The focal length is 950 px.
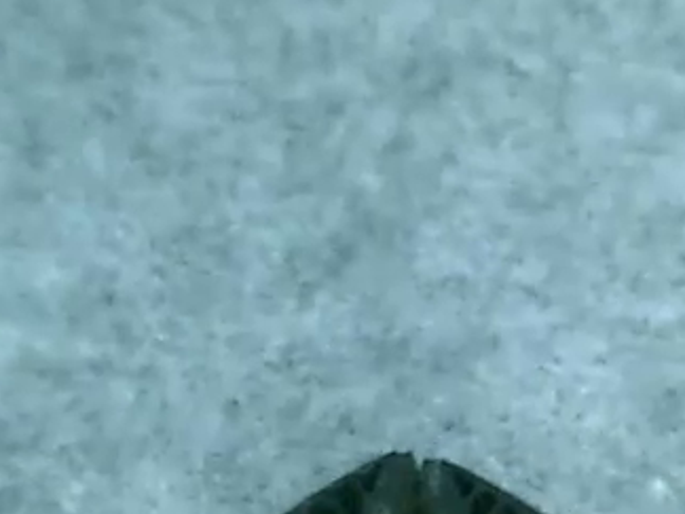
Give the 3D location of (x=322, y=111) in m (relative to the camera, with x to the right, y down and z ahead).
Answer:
(-0.002, -0.017, 0.114)

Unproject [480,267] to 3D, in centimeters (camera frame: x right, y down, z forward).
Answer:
(1.7, 0.1, 11.4)

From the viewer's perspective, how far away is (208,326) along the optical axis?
12.2cm

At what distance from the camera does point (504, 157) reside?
0.111 metres

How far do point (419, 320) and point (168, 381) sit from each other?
33 mm

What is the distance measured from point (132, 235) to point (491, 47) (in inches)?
1.91

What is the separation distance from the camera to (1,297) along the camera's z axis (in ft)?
0.412

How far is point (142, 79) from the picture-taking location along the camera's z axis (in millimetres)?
117

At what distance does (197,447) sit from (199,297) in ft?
0.066

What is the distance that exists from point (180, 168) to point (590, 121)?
4.9cm

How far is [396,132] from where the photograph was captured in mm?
113

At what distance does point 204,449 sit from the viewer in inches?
4.94

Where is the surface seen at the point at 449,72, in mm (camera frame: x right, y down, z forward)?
(12, -21, 110)

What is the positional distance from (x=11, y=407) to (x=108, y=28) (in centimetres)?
4.9

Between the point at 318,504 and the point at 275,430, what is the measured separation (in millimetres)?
15

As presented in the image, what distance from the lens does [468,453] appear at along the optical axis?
0.119 m

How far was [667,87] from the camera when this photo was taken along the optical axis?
0.348 ft

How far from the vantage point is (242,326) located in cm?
12.1
